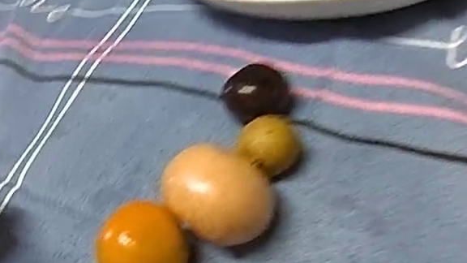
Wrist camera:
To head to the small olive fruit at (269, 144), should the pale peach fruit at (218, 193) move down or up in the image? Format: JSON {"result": "up"}
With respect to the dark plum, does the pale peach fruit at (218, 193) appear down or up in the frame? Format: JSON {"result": "down"}
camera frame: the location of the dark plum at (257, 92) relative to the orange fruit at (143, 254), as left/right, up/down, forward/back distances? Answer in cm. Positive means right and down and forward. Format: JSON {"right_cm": 4.1, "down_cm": -6.9, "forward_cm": 4.9}
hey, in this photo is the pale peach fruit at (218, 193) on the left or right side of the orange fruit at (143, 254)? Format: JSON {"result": "right"}
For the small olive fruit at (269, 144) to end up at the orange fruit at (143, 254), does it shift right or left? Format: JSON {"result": "left"}
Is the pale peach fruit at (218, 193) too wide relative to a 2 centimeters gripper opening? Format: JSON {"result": true}
